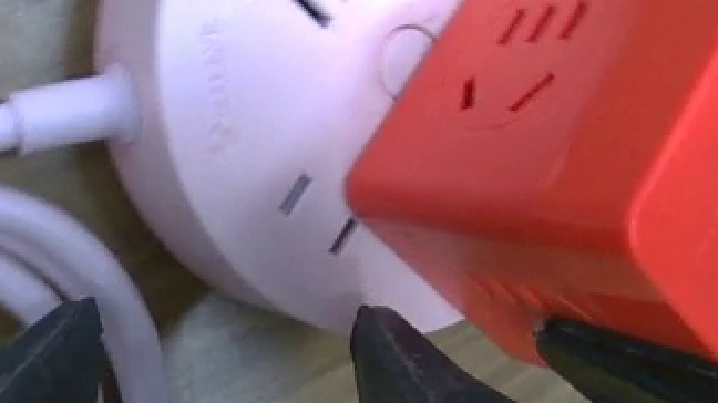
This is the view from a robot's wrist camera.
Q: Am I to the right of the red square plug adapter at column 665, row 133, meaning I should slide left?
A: No
